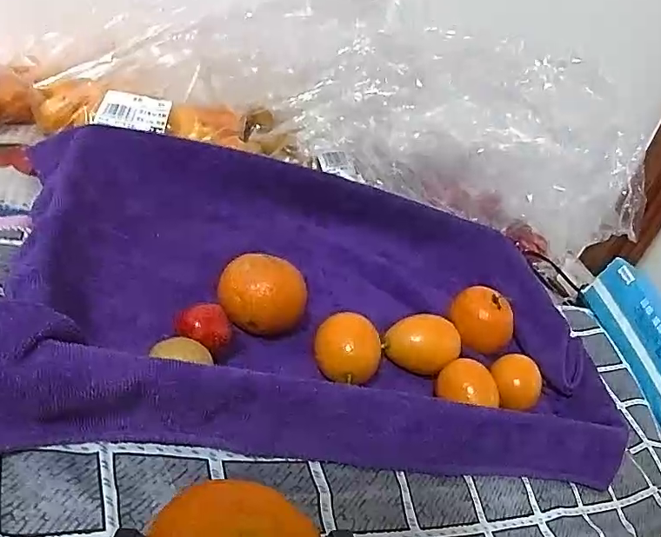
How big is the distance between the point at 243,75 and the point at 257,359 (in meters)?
0.254

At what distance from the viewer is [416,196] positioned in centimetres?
43.8

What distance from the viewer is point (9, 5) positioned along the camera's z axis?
0.359 metres

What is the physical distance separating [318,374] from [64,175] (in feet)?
0.531

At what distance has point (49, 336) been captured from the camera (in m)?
0.156

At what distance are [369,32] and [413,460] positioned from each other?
1.140ft

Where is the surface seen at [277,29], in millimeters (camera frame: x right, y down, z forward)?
(-33, -195, 400)

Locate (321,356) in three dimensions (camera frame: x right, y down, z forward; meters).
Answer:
(-0.004, 0.039, 0.238)

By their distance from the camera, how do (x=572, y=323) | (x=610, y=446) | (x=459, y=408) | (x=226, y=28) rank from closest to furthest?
(x=459, y=408), (x=610, y=446), (x=226, y=28), (x=572, y=323)

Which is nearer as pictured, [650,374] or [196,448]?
[196,448]

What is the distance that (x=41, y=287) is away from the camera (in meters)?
0.173

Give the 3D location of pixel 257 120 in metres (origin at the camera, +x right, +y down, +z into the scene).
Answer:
(-0.053, -0.121, 0.417)

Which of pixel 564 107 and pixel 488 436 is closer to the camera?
pixel 488 436

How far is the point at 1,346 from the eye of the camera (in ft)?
0.466

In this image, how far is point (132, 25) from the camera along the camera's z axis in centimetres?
35.1

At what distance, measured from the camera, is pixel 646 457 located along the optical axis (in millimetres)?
329

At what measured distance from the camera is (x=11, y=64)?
358 millimetres

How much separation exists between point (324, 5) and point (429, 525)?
39.2cm

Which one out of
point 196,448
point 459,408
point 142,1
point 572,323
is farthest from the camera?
point 572,323

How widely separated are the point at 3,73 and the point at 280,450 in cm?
36.3

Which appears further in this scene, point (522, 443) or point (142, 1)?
point (142, 1)

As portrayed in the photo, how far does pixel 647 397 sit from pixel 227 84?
0.425 meters

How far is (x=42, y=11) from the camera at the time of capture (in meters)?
0.372
